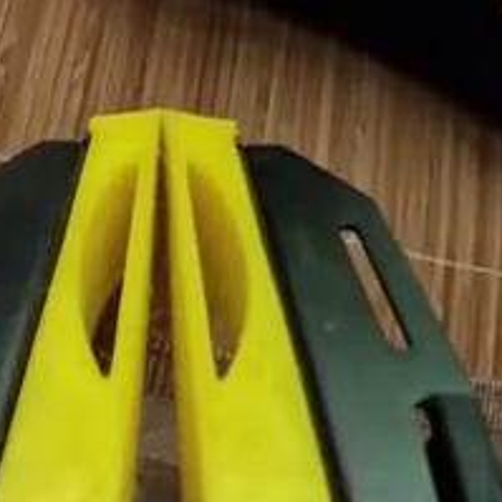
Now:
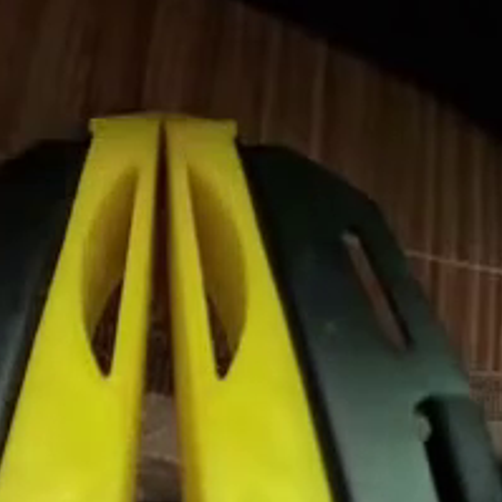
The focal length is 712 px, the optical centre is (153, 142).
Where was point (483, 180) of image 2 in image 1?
out of view
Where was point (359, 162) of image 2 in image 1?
[369, 164]
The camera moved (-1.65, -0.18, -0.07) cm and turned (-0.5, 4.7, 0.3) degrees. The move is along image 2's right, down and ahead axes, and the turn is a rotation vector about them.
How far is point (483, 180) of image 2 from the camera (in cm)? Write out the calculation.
Match in image 1: out of view, so can't triangulate
Depth by eye: about 25.0 cm
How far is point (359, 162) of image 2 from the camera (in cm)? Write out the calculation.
Match in image 1: (369, 164)
Lens distortion: too large to triangulate
Depth by eye: about 22.5 cm
